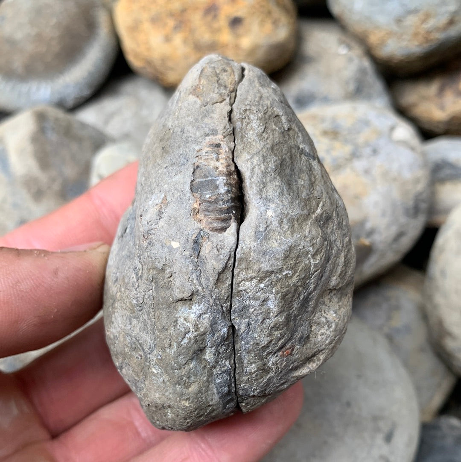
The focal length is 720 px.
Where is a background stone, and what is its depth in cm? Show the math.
Location: (373, 179)
Opposite edges: (348, 103), (399, 260)
Apparent size = √((399 − 348)² + (260 − 103)²) = 165 px
Actual size ≈ 5.4 cm
Depth = focal length × actual size / apparent size = 720 × 5.4 / 165 = 23.6 cm
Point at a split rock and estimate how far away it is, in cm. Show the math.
Location: (226, 255)
Opposite edges: (206, 421), (248, 66)
Apparent size = √((248 − 206)² + (421 − 66)²) = 357 px
Actual size ≈ 8.3 cm
Depth = focal length × actual size / apparent size = 720 × 8.3 / 357 = 16.7 cm
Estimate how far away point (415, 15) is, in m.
0.25
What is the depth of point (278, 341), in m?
0.17
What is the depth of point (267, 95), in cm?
17.1
